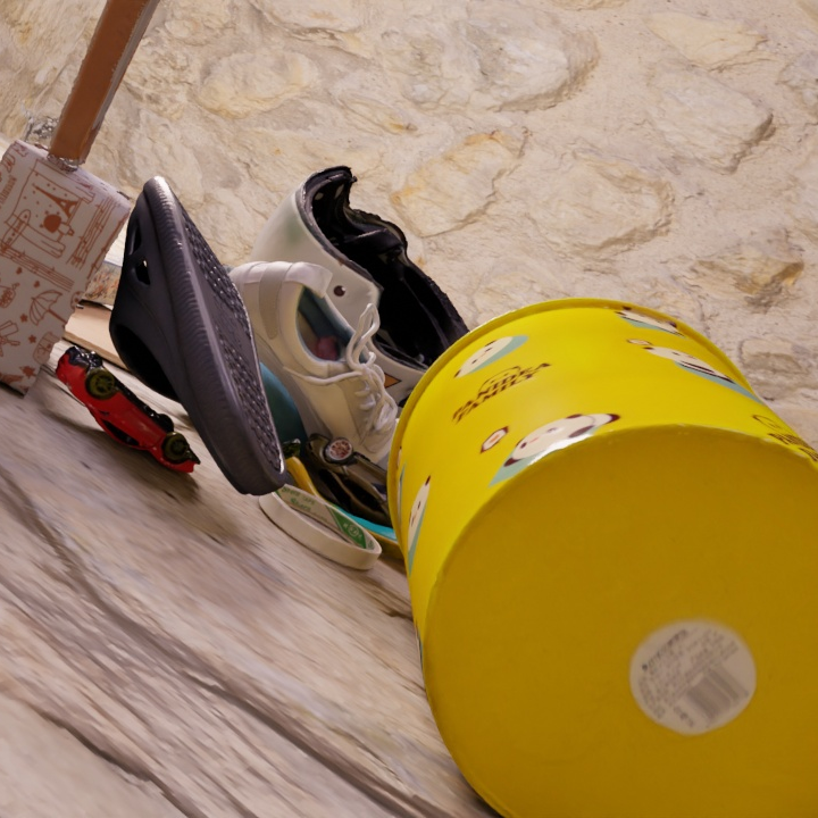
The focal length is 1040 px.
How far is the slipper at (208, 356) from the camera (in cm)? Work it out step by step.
Edges: (125, 237), (286, 480)
Actual span parallel to the image plane ≈ 17.8 cm
Span in the image = sqrt((286 - 125)^2 + (480 - 237)^2) = 291 px
Distance = focal length * actual span / span in the image = 1040 * 17.8 / 291 = 63.6 cm
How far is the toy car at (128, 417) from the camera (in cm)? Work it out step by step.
Edges: (59, 357), (191, 472)
Actual span parallel to the image plane ≈ 10.5 cm
Span in the image = sqrt((191 - 59)^2 + (472 - 357)^2) = 175 px
Distance = focal length * actual span / span in the image = 1040 * 10.5 / 175 = 62.4 cm
